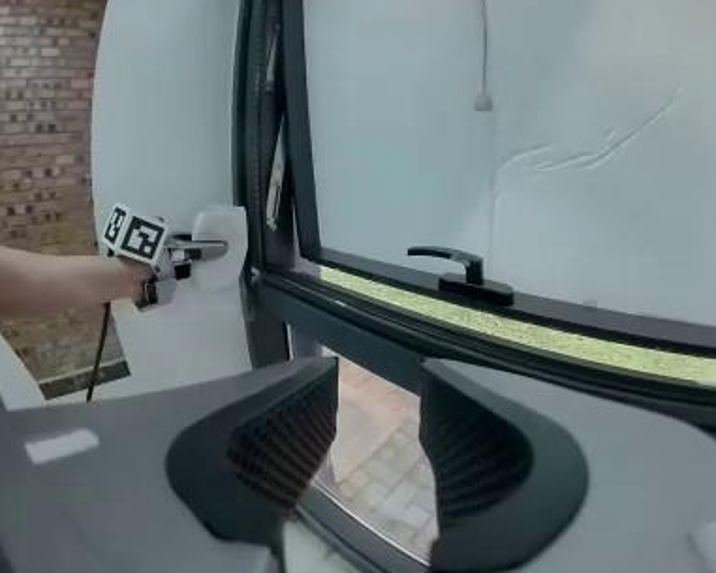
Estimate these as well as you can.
(1) what is distance of pixel (252, 158) to the camera
A: 94.5cm B: 47.2cm
Solution: B
(2) what is distance of pixel (626, 128) to the camera
A: 28.2cm B: 19.5cm
Solution: B
(3) what is distance of pixel (140, 98) to the camera
A: 9.8cm B: 35.1cm C: 18.6cm D: 5.2cm
Solution: B
(4) what is distance of pixel (369, 391) to the camera
A: 158.9cm B: 234.2cm
Solution: A
(5) what is distance of pixel (170, 12) to the camera
A: 50.3cm B: 31.0cm
Solution: B
(6) what is distance of pixel (393, 301) to the camera
A: 20.0cm B: 82.8cm C: 168.6cm D: 40.7cm
Solution: D
